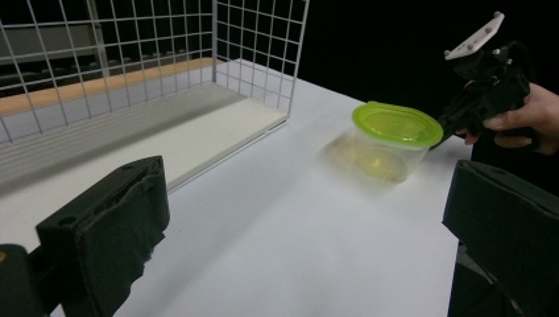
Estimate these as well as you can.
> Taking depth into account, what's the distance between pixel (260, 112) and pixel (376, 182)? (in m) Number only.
0.187
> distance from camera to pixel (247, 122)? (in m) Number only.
0.387
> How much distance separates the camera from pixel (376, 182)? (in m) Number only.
0.340
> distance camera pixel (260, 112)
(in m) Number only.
0.414
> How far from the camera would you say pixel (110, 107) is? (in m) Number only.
0.356
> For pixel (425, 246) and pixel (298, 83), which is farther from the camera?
pixel (298, 83)
